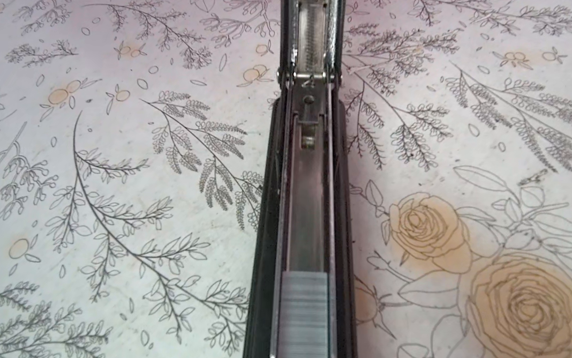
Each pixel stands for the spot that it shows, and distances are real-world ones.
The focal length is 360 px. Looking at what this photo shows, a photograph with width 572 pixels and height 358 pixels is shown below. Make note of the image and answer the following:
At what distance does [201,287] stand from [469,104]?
0.450ft

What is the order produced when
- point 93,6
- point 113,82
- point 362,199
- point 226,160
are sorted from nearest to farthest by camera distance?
point 362,199
point 226,160
point 113,82
point 93,6

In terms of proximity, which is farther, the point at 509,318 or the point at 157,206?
the point at 157,206

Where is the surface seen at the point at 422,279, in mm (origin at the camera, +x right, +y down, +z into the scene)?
(48, 33, 122)

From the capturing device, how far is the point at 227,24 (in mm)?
231

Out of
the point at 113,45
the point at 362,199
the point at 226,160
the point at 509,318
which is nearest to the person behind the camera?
the point at 509,318

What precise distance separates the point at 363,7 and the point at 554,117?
118 mm

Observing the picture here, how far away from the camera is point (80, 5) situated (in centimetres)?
27.7

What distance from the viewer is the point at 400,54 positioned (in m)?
0.189

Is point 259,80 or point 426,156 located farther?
point 259,80

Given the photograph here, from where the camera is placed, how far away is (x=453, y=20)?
0.646ft

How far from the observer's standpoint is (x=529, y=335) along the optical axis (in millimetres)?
106

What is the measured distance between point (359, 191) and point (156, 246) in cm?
8.6

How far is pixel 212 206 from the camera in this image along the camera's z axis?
0.156 m

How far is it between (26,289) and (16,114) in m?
0.112

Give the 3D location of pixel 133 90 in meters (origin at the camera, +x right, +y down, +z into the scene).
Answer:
(-0.085, -0.046, 0.211)

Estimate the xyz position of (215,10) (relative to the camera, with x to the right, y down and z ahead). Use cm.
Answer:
(-4.5, -9.9, 24.2)

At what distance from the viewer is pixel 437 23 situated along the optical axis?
0.198 metres

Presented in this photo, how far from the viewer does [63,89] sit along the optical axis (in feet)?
0.729

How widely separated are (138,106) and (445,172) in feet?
0.521

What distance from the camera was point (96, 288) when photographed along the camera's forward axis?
144 mm

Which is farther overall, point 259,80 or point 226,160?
point 259,80

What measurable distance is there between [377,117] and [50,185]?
16.0cm
